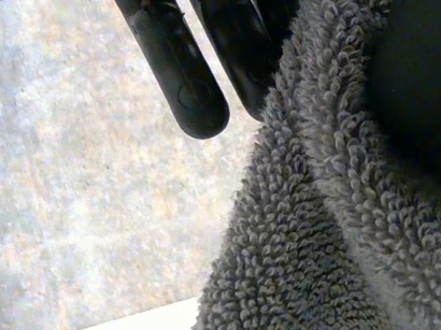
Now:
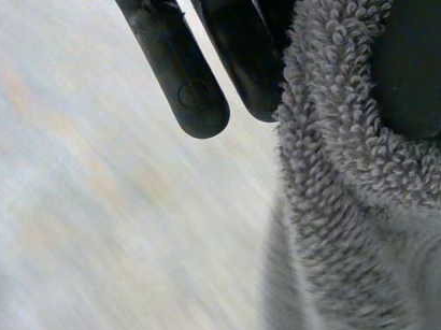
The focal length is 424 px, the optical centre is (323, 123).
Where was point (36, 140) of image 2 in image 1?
out of view
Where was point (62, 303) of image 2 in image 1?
[69, 97]
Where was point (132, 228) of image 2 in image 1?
[139, 54]
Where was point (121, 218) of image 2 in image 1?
[131, 43]
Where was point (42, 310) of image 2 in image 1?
[52, 97]
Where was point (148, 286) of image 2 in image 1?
[143, 106]
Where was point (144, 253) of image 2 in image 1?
[145, 78]
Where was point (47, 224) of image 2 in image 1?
[67, 27]
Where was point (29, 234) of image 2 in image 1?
[50, 31]
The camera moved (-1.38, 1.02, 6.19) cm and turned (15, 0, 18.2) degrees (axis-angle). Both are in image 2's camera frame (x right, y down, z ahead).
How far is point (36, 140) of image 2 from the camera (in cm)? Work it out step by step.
Match in image 1: out of view, so can't triangulate
Estimated depth ≈ 52.3 cm
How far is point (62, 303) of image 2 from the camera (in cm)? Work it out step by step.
Match in image 1: (69, 97)
Lens distortion: small
Without the rotation = (69, 97) rotated by (-15, 0, -18.2) degrees = (81, 293)
Parallax in x = 81 − 62 = 19 px
Pixels from centre = 81 − 323 = -242 px
Depth = (focal length × move right − pixels from centre × move ahead) ÷ parallax = (424 × (-1.38) − (-242) × 6.19) ÷ 19 = (-585.12 − (-1497.98)) ÷ 19 = 912.86 ÷ 19 = 48.0 cm
